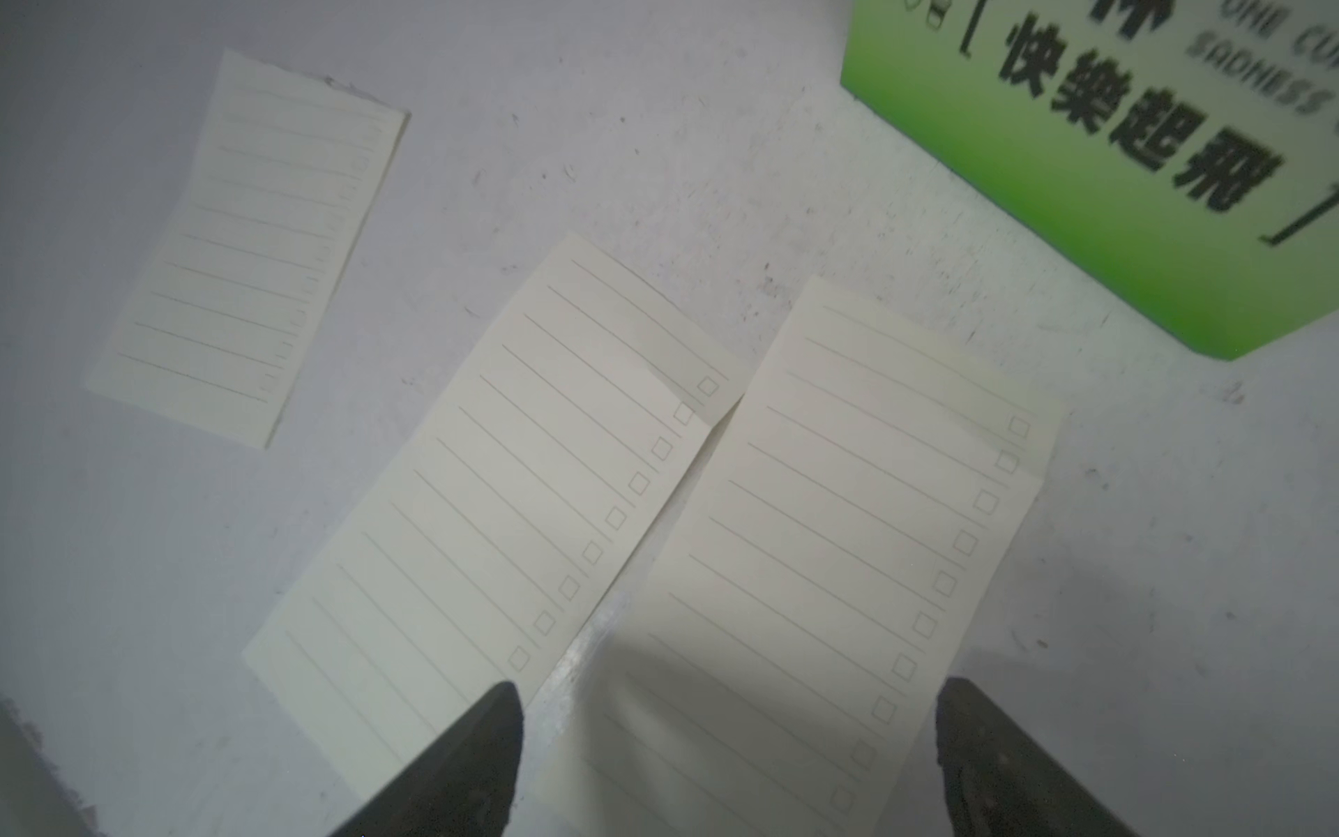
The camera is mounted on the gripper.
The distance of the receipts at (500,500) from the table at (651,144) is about 0.109m.
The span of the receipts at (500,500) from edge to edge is 0.070m.
